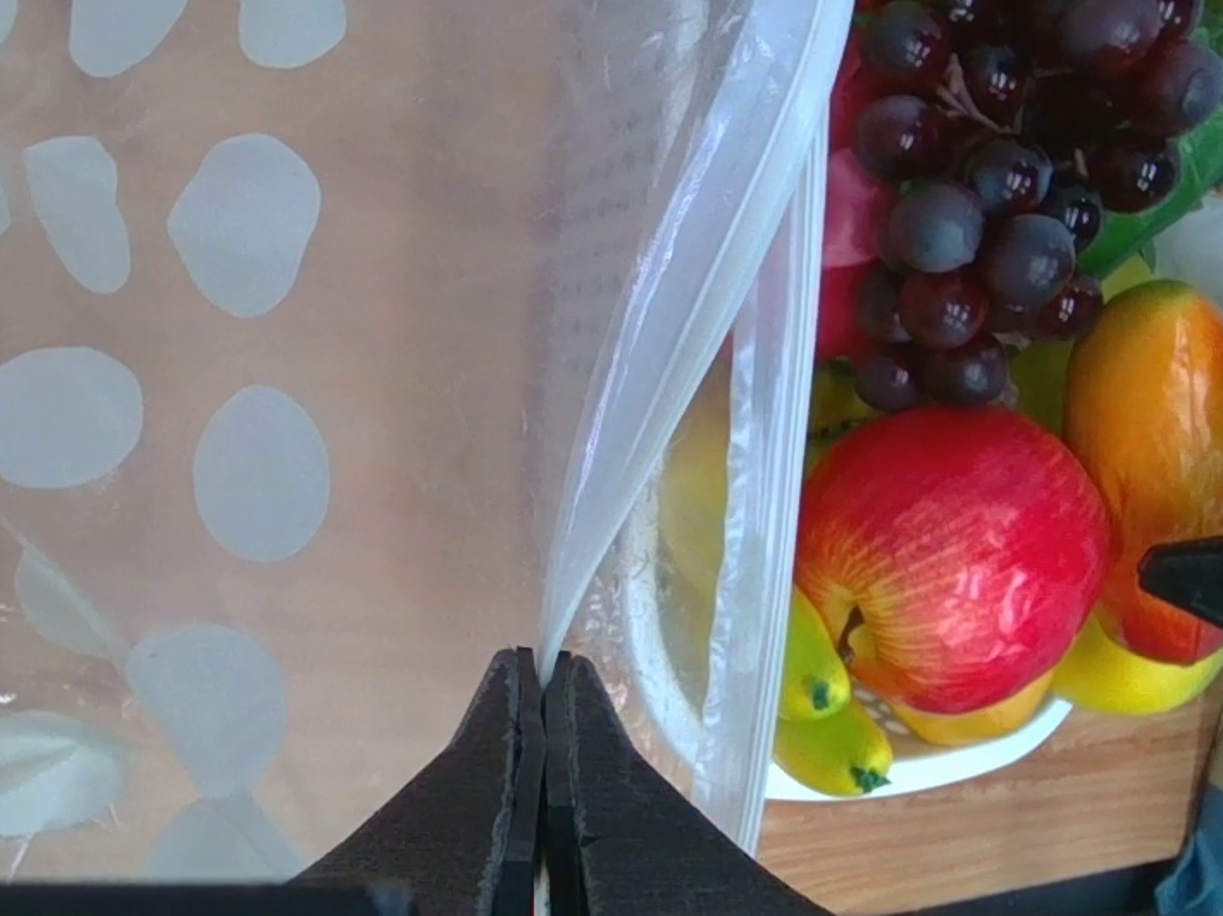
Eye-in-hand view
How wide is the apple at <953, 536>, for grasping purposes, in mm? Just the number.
74

